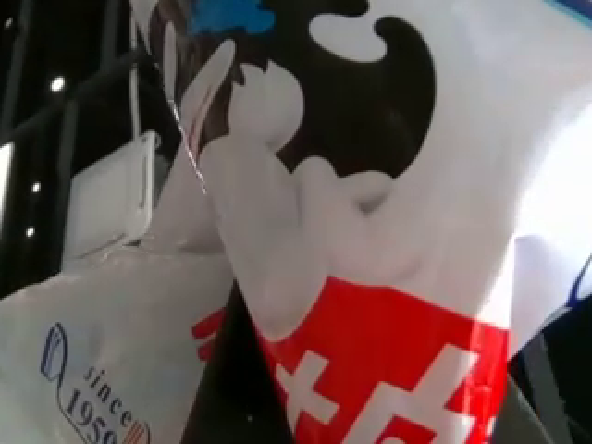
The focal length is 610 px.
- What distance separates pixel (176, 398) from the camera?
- 4.3 in
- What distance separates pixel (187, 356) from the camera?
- 4.3 in
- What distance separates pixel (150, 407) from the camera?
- 4.4 in
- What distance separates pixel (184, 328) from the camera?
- 4.4 in
